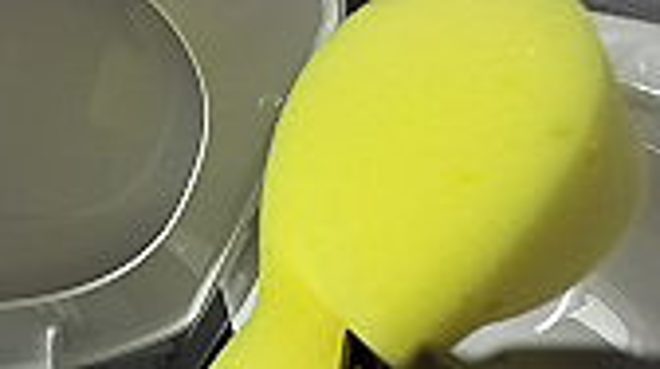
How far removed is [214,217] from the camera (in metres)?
0.268

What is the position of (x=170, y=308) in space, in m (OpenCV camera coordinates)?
(-0.129, 0.104, 0.296)

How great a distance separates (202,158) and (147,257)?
0.302ft

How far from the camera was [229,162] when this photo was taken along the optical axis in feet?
0.810

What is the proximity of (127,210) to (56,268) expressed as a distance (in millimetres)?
64

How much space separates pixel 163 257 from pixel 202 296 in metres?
0.062

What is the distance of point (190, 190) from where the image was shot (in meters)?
0.243

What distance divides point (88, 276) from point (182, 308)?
82 mm

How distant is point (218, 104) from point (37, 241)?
0.156 m

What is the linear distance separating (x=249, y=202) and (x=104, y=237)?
0.347 feet

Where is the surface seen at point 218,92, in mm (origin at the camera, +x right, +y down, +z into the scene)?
(-63, -59, 212)

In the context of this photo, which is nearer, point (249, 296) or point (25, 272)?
point (25, 272)

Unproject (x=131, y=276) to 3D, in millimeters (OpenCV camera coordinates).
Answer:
(-144, 68, 260)

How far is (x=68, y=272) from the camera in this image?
0.800 ft

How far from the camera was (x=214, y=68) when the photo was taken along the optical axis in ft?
0.666

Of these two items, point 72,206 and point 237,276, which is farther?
point 237,276

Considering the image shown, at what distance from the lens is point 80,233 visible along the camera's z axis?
239 millimetres

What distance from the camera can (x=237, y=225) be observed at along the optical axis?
0.285 m

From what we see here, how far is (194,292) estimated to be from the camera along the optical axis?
0.993 ft

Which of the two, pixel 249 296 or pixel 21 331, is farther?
pixel 249 296

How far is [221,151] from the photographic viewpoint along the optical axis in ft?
0.779
